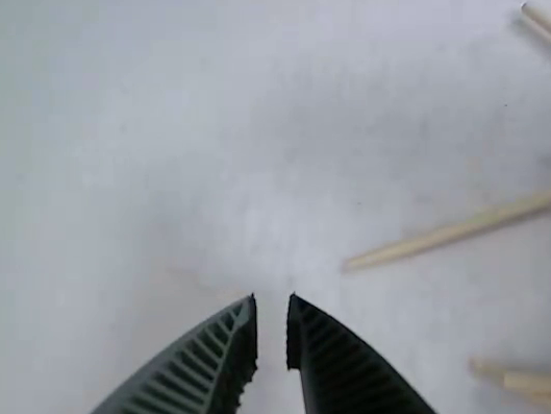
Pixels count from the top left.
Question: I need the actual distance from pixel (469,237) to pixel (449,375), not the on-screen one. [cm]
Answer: Around 5.0 centimeters.

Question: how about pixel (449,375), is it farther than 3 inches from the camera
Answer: yes

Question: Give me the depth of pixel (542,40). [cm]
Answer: Somewhere near 19.6 centimeters.

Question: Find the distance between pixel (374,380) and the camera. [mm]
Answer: That's 97 millimeters.

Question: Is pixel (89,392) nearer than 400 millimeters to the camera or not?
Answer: yes

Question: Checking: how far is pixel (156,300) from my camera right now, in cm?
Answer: 20.7 centimeters or so.

